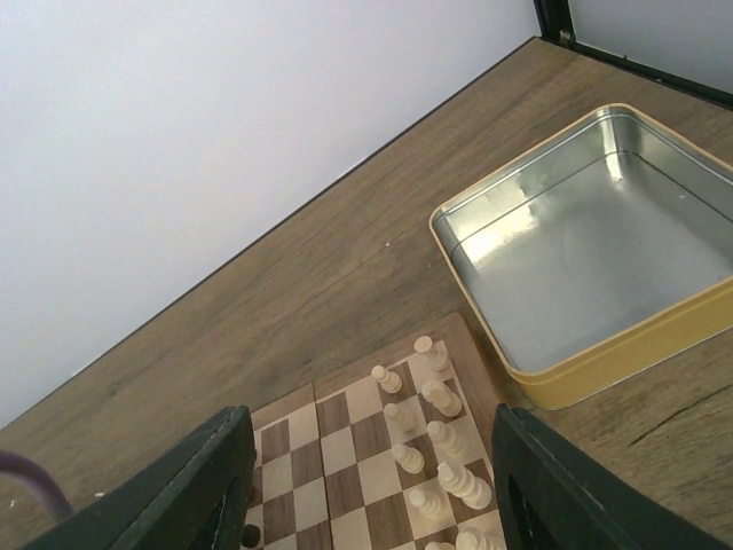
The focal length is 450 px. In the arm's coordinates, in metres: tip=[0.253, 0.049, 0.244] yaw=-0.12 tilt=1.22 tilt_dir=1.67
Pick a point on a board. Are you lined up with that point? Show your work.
Board: at (332, 489)
Going straight down, the gripper lands: below the image
Gap right in the image: about -0.153 m
Gap up in the image: about 0.061 m
Image right, in the arm's axes = (cos(yaw), sin(yaw)) = (cos(-0.12), sin(-0.12)) = (0.993, -0.120)
Image up, in the arm's axes = (-sin(yaw), cos(yaw)) = (0.120, 0.993)
Move = gap right * image right + gap up * image up = -0.153 * (0.993, -0.120) + 0.061 * (0.120, 0.993) = (-0.145, 0.079) m
Goal = tip + move = (0.253, 0.049) + (-0.145, 0.079) = (0.108, 0.128) m
Distance to move = sqrt((-0.145)^2 + 0.079^2) = 0.165 m
Lined up (within 0.02 m)? 0.165 >= 0.02, so no
